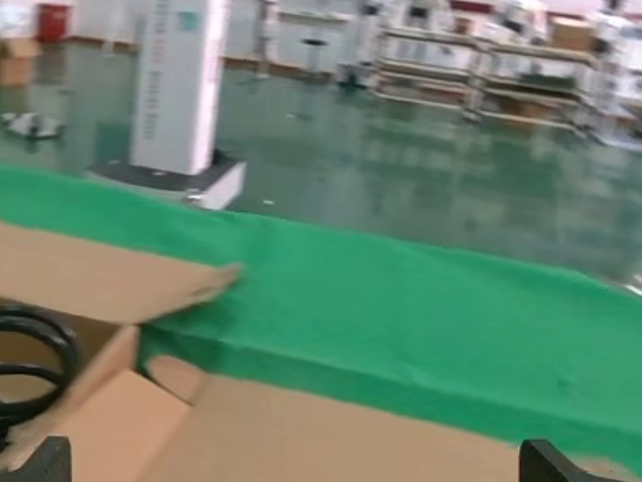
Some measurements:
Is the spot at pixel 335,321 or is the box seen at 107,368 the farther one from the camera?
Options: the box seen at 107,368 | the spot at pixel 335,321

the spot at pixel 335,321

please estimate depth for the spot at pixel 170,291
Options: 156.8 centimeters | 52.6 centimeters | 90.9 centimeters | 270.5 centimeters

52.6 centimeters

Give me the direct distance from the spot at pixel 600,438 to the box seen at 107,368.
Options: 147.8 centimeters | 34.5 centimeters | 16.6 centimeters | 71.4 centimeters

34.5 centimeters

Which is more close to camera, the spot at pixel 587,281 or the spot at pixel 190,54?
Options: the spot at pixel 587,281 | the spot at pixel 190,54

the spot at pixel 587,281

